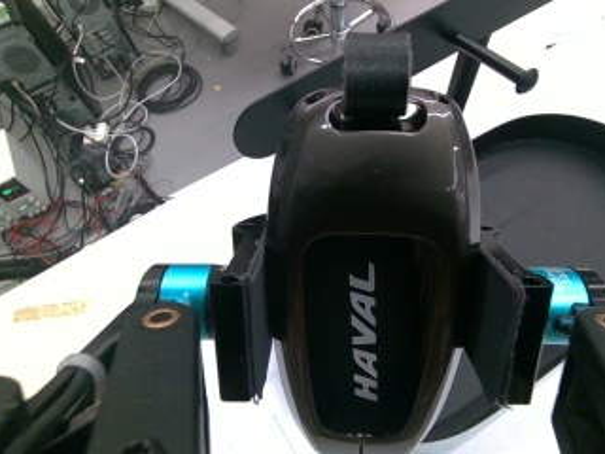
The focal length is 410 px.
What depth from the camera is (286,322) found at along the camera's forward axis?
0.275ft

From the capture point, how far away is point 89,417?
0.059 meters

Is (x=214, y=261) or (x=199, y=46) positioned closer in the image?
(x=214, y=261)

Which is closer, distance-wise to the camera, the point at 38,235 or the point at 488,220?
the point at 488,220

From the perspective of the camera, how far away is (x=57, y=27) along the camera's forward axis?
4.361ft

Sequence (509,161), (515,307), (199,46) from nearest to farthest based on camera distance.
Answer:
(515,307)
(509,161)
(199,46)

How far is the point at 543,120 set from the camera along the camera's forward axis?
0.315 metres

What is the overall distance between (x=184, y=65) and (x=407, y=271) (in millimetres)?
1546

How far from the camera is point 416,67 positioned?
0.157 metres

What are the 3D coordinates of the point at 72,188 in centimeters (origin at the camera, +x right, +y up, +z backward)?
(-68.0, 11.5, -123.7)

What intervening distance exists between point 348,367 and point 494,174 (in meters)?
0.288

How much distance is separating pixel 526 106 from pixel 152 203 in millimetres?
1031

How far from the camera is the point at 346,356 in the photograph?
8.4 cm

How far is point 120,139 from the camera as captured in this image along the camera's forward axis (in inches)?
51.39

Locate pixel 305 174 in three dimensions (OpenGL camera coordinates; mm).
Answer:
(1, 10, -76)

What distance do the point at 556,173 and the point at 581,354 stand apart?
0.309 metres

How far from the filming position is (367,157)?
0.075 meters

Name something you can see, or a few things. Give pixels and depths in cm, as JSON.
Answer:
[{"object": "tray", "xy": [583, 207], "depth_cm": 30.1}, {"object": "glossy black key fob", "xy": [365, 284], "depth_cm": 8.0}]
